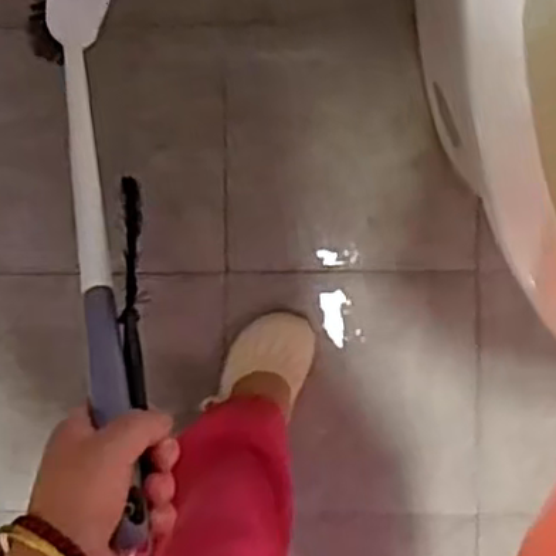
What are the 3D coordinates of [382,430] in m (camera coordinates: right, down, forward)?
(0.126, 0.184, 1.189)

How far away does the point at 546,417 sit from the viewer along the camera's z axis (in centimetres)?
117.1

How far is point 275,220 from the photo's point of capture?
1.142m

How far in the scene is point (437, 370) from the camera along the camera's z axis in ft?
3.868

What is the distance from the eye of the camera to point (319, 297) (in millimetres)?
1154

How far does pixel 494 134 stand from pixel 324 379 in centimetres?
53.0

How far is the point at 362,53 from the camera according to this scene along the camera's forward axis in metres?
1.098

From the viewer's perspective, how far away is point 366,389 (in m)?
1.178

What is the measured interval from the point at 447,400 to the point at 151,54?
564 mm

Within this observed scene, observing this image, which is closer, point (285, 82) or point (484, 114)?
point (484, 114)

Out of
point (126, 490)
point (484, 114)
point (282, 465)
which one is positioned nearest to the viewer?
point (126, 490)

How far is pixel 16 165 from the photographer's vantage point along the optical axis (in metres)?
1.152

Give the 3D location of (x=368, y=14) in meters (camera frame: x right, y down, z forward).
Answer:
(0.110, -0.319, 1.087)

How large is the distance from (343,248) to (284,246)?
0.241 ft

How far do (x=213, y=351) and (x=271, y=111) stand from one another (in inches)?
12.01

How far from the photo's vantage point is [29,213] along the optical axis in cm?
117.5

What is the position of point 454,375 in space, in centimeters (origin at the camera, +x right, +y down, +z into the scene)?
(21.5, 11.5, 118.2)

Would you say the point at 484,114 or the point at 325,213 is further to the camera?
the point at 325,213

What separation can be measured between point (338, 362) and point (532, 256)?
1.554ft

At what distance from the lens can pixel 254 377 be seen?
1.140 metres

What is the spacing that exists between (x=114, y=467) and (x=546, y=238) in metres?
0.409

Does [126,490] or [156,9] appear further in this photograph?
[156,9]

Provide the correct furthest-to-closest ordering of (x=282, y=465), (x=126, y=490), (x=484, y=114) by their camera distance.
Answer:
1. (x=282, y=465)
2. (x=484, y=114)
3. (x=126, y=490)
